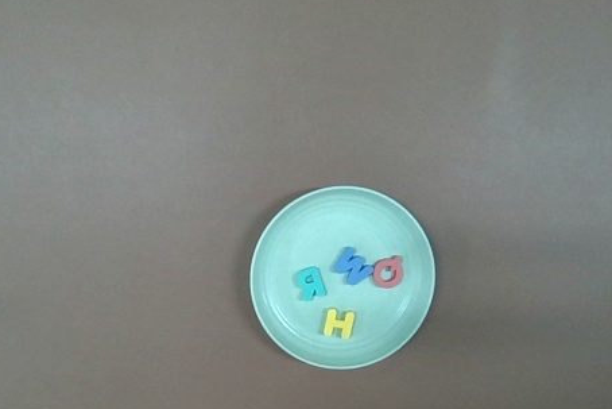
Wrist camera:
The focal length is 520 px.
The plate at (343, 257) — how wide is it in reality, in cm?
About 20.0cm.

